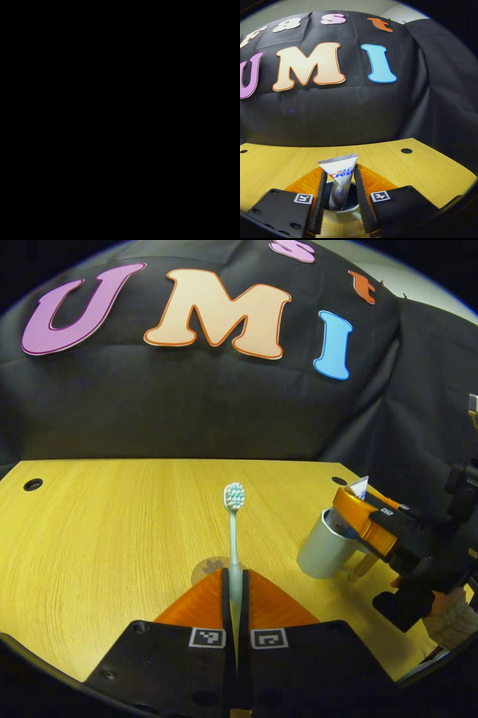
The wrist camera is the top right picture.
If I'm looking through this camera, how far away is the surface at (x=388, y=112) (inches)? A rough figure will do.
23

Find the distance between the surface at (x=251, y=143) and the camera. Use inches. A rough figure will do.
15

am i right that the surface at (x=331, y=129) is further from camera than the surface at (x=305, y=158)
yes

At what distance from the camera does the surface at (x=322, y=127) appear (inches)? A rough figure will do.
19

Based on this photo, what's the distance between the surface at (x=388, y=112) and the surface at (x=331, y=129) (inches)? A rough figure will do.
13

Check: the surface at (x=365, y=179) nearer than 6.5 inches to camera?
yes

